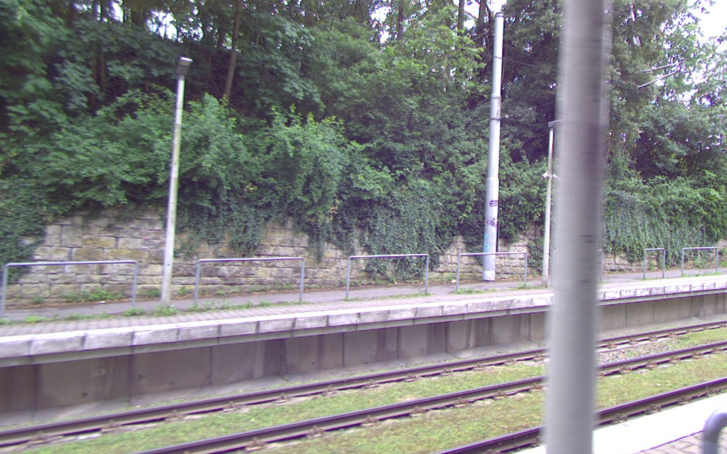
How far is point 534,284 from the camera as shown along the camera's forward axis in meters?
13.2

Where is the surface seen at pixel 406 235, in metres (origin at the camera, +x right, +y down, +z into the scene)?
(1.19, 0.22, 13.97)

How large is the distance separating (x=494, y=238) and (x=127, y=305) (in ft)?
30.8

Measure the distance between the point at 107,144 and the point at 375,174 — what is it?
625 cm

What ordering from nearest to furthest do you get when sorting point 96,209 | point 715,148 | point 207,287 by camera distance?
point 96,209 < point 207,287 < point 715,148

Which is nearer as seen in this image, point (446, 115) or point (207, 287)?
point (207, 287)

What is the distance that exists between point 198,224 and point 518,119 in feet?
35.0

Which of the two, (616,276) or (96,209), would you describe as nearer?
(96,209)

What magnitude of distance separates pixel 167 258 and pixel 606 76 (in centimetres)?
899

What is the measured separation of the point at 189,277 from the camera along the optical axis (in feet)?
38.1

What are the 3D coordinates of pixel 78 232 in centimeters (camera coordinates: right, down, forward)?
(-567, 10, 1082)

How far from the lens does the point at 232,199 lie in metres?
12.1

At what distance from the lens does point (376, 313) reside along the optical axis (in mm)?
9494

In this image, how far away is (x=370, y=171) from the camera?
46.5ft

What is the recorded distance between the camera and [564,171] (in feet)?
4.21

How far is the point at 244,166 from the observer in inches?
493

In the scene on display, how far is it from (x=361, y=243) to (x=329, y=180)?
2079 mm

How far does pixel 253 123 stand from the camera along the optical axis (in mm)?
13388

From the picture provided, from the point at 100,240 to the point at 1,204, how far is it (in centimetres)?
175

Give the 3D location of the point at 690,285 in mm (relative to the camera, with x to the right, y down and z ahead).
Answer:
(9224, 1589, 13747)

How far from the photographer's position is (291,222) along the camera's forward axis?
501 inches

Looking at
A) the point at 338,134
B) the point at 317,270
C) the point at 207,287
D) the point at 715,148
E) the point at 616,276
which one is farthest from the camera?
the point at 715,148

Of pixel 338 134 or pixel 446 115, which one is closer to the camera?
pixel 338 134
